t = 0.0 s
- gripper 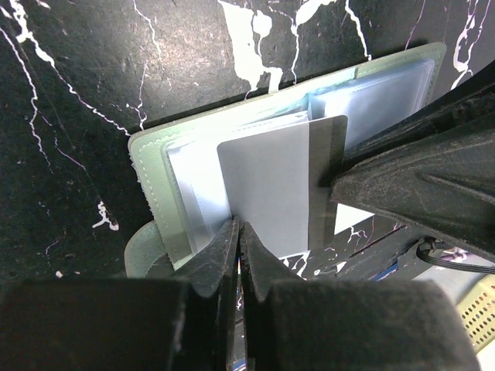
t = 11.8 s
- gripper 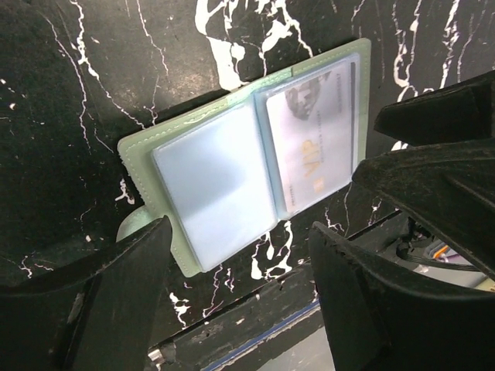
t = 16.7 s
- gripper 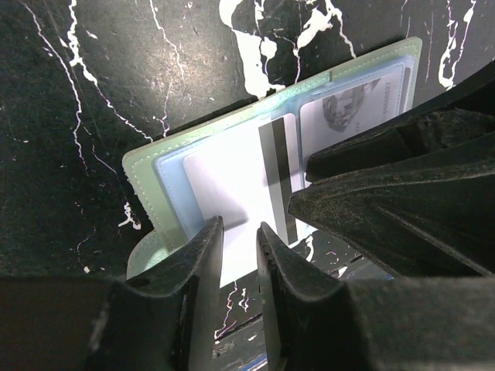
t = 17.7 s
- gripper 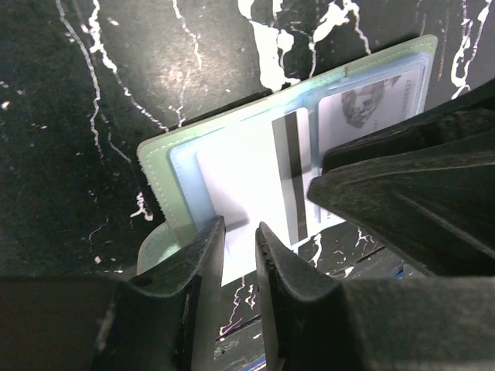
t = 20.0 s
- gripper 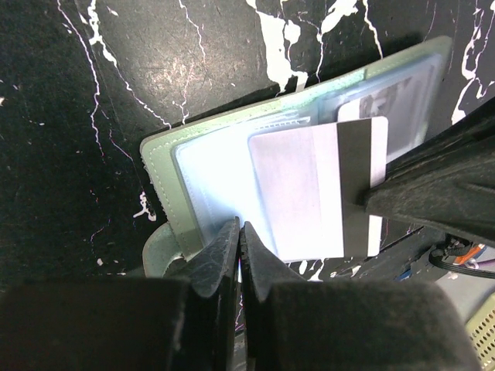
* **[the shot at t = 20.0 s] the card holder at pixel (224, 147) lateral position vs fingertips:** 0.5 centimeters to the left
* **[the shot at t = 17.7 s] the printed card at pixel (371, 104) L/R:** right
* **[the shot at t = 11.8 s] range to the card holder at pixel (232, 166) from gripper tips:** 3.7 centimeters
